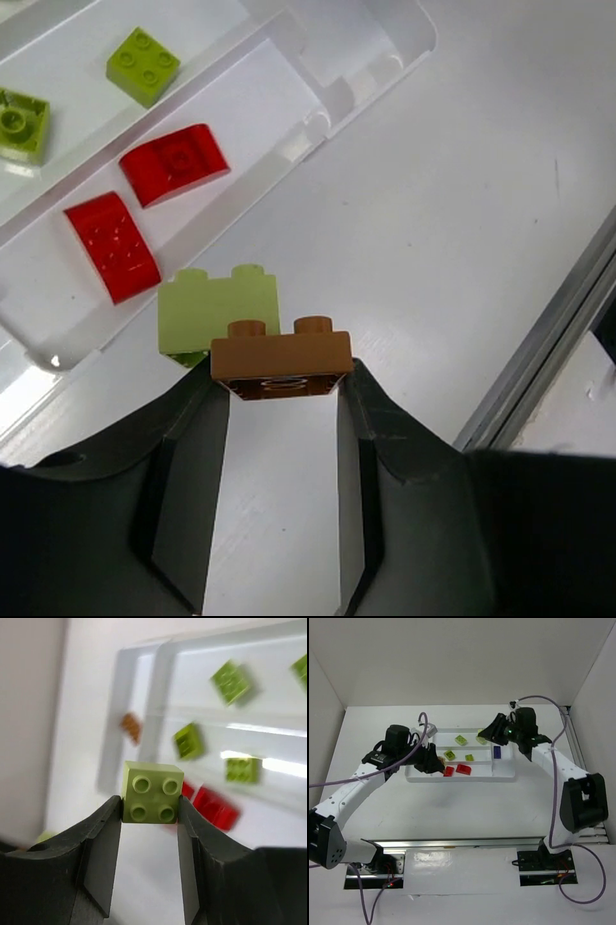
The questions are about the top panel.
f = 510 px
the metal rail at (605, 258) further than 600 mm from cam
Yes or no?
No
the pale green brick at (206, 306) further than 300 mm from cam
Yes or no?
No
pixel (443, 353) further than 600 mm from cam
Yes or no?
No
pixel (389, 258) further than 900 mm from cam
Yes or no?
No
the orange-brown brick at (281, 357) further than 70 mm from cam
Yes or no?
Yes
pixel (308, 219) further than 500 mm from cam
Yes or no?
No
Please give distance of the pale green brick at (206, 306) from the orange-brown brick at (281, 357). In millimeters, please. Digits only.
29
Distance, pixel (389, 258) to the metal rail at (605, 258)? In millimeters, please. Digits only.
250
